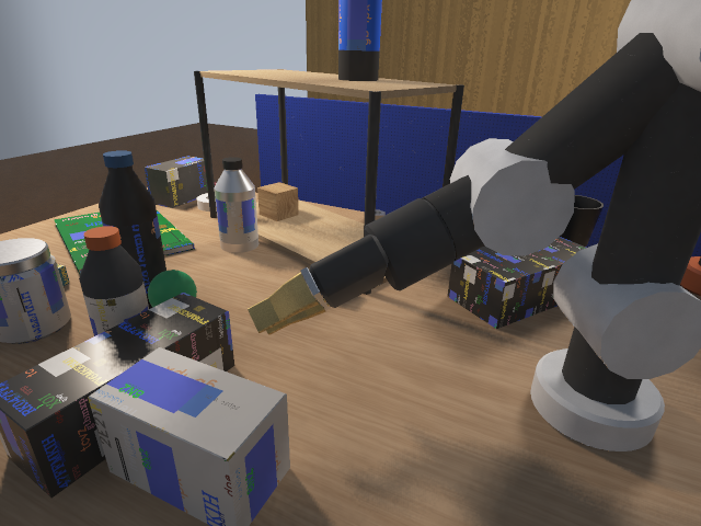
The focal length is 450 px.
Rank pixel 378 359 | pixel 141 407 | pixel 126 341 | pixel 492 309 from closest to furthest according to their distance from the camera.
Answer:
pixel 141 407
pixel 126 341
pixel 378 359
pixel 492 309

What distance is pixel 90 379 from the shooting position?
0.356 meters

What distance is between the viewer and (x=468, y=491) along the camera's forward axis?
0.353 metres

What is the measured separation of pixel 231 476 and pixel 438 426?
0.200m

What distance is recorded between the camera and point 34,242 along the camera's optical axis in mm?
515

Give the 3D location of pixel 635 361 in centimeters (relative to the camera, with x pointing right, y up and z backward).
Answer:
(22.5, -7.7, -35.7)

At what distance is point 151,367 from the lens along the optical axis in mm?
356

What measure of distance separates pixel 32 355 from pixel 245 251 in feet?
1.078

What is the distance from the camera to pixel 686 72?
28.0cm

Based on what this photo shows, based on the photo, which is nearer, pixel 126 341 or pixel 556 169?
pixel 556 169

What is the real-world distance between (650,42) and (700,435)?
344mm

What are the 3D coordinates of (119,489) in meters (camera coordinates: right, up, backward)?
(-0.177, -0.174, -0.348)

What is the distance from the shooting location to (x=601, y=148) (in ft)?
1.083

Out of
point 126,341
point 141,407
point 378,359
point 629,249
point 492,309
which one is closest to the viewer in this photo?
point 141,407

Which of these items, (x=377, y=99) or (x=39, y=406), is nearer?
(x=39, y=406)

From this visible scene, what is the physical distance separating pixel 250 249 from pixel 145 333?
345mm

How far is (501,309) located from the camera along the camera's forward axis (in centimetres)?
54.5

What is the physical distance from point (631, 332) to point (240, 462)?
300mm

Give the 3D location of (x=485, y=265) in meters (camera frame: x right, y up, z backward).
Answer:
(0.169, -0.003, -0.568)

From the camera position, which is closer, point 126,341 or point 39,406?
point 39,406

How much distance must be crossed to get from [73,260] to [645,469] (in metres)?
0.745

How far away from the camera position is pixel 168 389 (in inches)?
13.18

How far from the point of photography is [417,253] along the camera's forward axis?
368 millimetres
